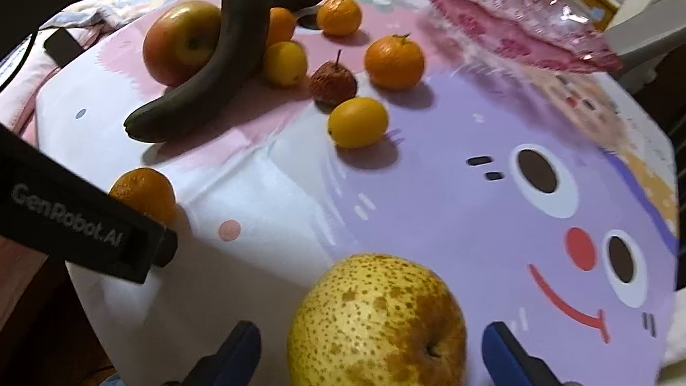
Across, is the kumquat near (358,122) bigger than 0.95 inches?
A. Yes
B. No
A.
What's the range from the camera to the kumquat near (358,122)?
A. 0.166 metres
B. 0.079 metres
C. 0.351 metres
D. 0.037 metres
A.
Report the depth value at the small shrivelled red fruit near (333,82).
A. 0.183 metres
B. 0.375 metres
A.
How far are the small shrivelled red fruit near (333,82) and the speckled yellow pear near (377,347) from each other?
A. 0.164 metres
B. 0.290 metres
A.
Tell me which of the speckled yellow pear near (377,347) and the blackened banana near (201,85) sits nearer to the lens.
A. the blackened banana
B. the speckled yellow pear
B.
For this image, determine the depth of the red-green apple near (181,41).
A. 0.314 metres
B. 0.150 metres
B.
